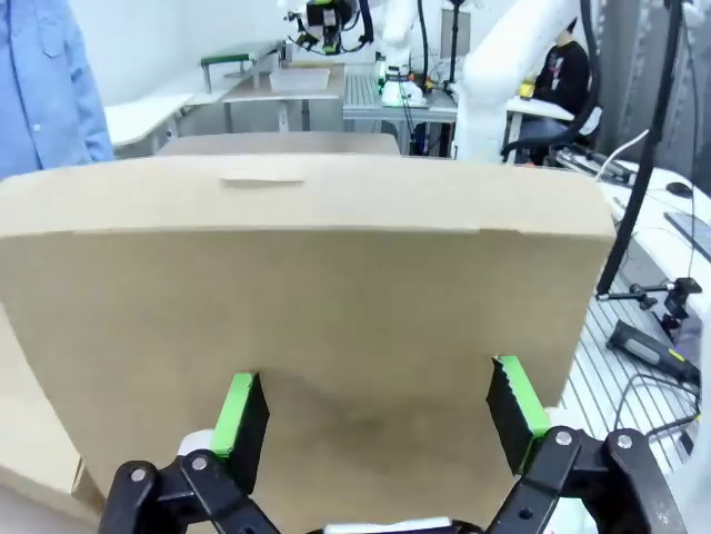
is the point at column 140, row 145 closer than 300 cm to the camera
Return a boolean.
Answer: true
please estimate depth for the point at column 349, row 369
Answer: 12.3 cm
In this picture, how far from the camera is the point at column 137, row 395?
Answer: 12.9 cm
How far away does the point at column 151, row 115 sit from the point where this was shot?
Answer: 123.7 cm
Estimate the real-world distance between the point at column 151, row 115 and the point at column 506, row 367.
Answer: 148.4 cm
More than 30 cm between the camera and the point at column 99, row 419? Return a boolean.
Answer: false
